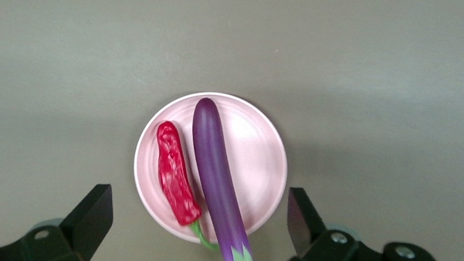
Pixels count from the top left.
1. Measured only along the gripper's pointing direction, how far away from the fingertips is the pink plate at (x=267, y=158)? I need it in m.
The pink plate at (x=267, y=158) is 0.24 m ahead.
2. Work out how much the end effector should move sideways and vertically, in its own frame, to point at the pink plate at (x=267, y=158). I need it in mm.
Move the gripper 75 mm right and 49 mm down.
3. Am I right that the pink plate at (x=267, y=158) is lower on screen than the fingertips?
No.
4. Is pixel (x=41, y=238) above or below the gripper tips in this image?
Pixel (x=41, y=238) appears below the gripper tips in the image.
